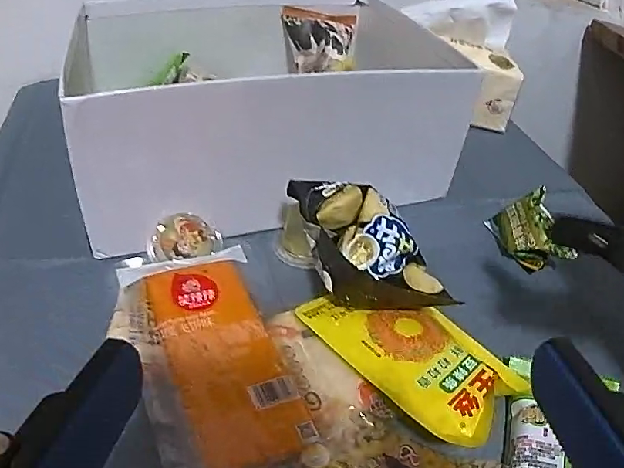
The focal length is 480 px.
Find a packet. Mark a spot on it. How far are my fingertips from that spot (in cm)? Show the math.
Where the fingertips would meet: at (339, 327), depth ~ 13.1 cm
Packet: at (372, 263), depth ~ 25.4 cm
Ahead = object depth - fingertip depth = 25.4 - 13.1 = 12.3 cm
Right of the fingertips ~ 1.8 cm
Down from the fingertips ~ -0.3 cm
Distance = sqrt(ahead**2 + right**2 + down**2) = sqrt(12.3**2 + 1.8**2 + (-0.3)**2) = 12.4 cm
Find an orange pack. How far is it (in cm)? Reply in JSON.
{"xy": [247, 417], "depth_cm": 19.8}
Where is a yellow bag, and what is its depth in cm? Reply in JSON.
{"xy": [419, 357], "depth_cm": 24.4}
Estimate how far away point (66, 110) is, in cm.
21.8
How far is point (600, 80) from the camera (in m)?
0.774
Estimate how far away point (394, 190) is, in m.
0.369
